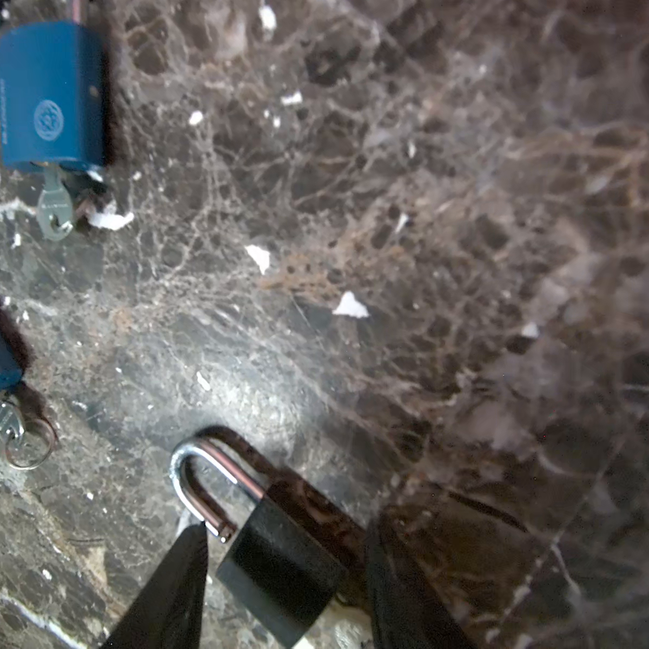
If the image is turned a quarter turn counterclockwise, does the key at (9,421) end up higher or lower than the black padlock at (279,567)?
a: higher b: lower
b
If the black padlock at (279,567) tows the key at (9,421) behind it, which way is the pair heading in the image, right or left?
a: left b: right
b
